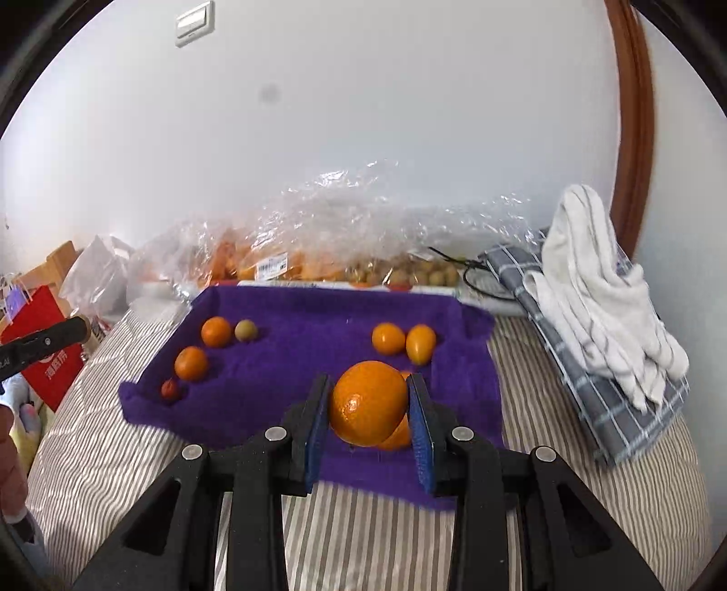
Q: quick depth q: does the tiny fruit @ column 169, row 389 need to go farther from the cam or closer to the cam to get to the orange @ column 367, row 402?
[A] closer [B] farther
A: [A] closer
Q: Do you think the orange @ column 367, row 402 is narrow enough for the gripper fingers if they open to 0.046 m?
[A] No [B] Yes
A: [B] Yes
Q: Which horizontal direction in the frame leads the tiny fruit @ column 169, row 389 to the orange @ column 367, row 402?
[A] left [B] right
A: [B] right
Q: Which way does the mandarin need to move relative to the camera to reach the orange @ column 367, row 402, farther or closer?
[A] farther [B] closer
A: [B] closer
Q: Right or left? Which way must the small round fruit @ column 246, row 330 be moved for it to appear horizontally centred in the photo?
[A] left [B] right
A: [B] right
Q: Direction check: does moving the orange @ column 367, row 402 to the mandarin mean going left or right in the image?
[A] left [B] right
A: [A] left
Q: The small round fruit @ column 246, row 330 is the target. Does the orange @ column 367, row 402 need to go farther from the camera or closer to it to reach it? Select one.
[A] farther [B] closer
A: [A] farther
